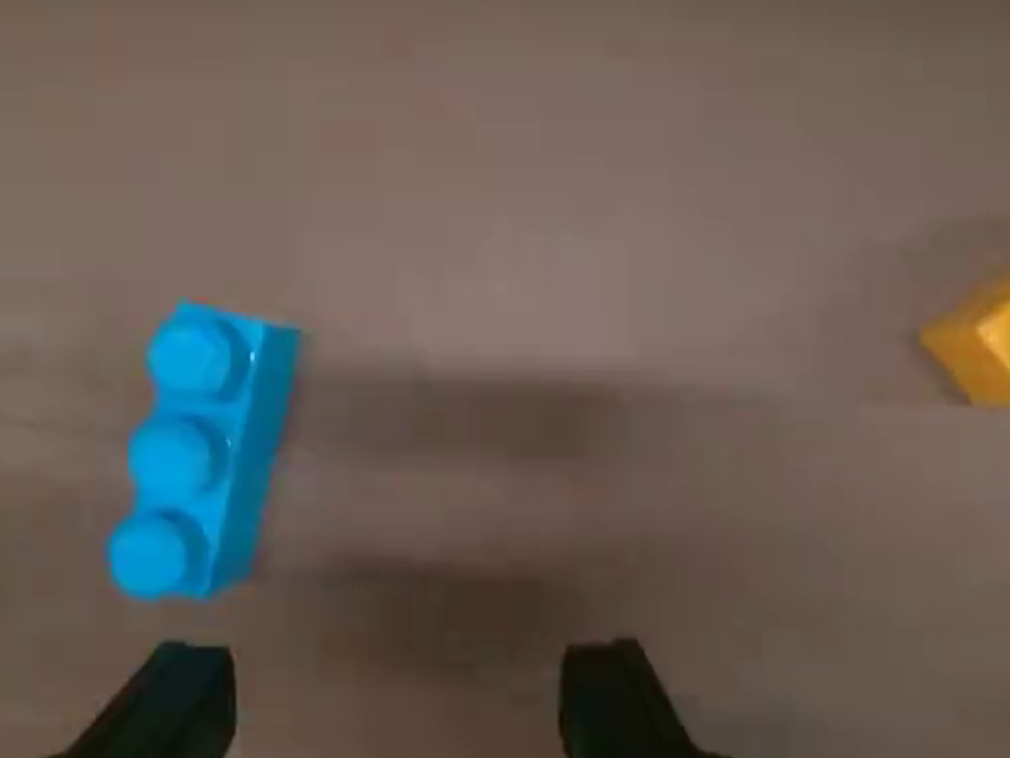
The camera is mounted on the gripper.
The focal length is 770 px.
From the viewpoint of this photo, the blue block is 23.0 cm away.
